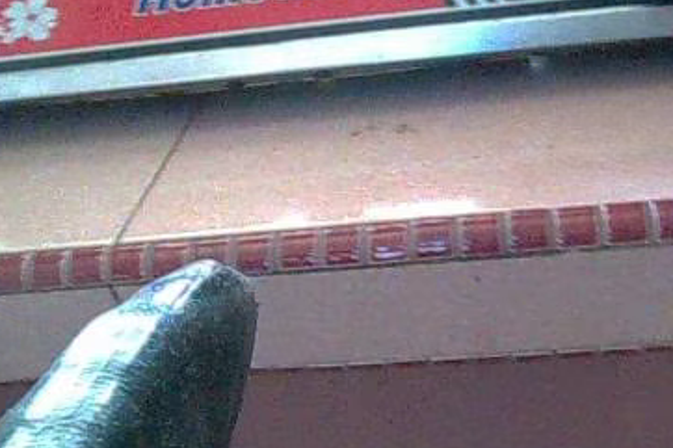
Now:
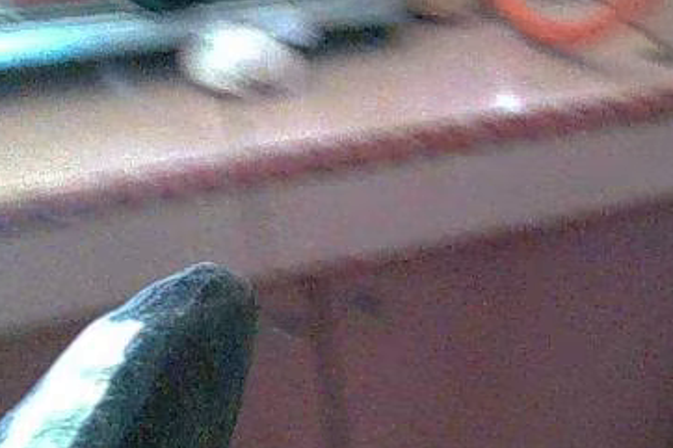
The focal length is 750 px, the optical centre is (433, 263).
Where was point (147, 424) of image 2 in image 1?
on the gripper
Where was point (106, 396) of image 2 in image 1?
on the gripper
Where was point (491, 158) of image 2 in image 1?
out of view
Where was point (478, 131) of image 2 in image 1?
out of view
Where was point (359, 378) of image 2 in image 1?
out of view
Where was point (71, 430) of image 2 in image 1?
on the gripper
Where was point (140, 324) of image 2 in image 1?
on the gripper
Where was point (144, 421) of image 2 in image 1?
on the gripper
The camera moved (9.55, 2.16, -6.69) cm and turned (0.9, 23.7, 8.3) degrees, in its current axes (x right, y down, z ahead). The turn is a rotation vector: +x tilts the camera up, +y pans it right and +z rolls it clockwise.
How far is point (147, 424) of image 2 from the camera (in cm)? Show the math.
In image 1: it moves with the camera, so can't triangulate
Estimated depth ~ 6.8 cm
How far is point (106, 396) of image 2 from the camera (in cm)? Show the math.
In image 1: it moves with the camera, so can't triangulate
Estimated depth ~ 6.6 cm
